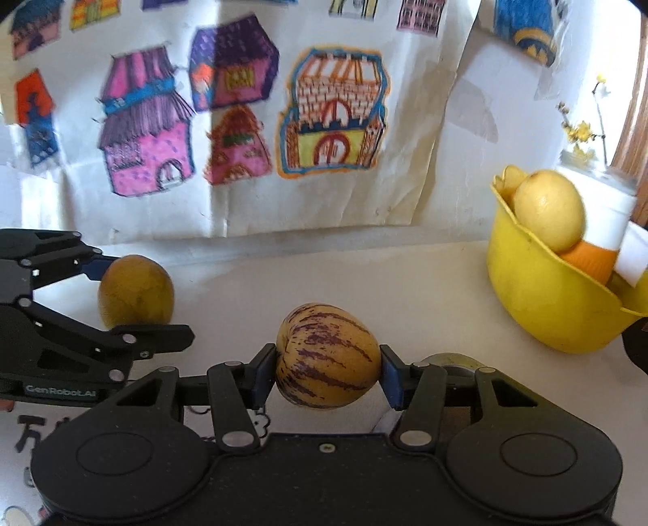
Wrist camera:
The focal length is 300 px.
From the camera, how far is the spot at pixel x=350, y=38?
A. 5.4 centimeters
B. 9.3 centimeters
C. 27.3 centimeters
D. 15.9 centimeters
D.
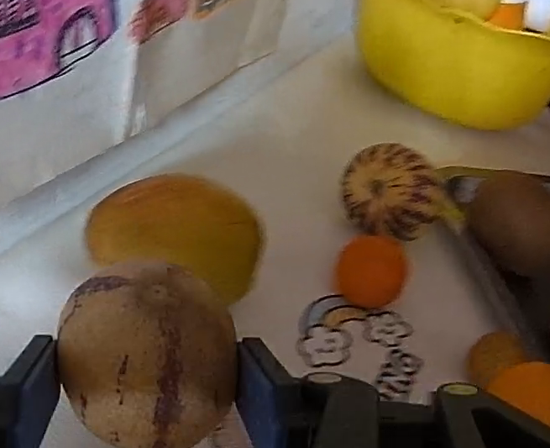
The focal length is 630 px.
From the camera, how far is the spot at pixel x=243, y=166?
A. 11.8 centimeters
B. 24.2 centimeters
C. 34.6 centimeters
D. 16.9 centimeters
C.
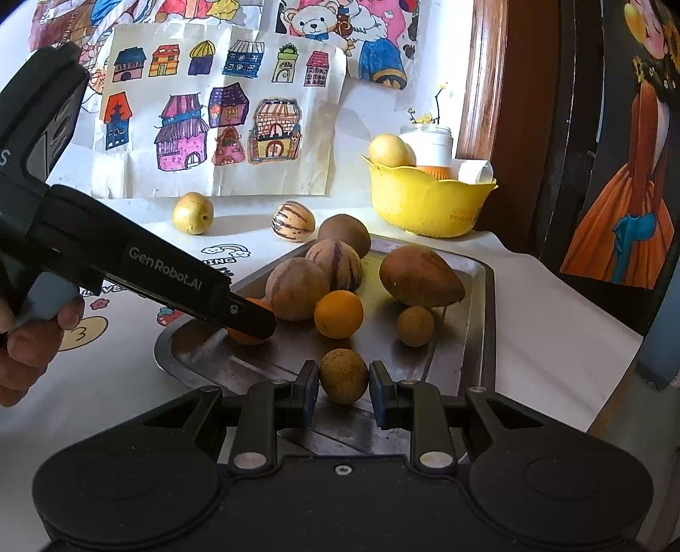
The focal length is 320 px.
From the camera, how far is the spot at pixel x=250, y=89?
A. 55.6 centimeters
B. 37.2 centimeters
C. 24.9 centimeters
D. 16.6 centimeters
B.
